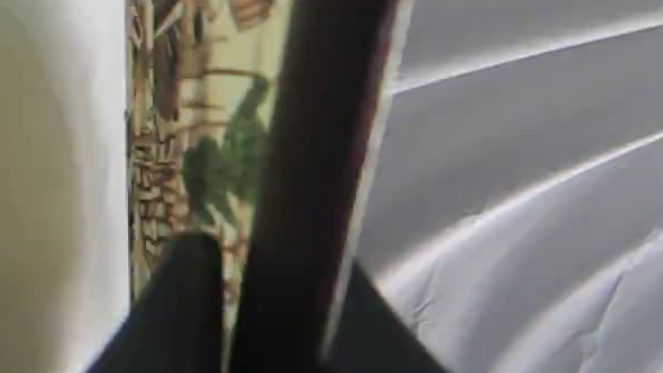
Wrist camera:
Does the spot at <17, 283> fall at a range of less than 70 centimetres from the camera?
Yes.

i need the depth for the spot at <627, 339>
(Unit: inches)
73.8 inches.

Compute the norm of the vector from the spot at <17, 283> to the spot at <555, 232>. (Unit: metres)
1.403 metres.

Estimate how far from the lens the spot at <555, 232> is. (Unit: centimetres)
170.5 centimetres.

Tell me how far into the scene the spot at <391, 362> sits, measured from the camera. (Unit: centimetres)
8.9 centimetres.

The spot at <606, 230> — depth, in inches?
66.1 inches.

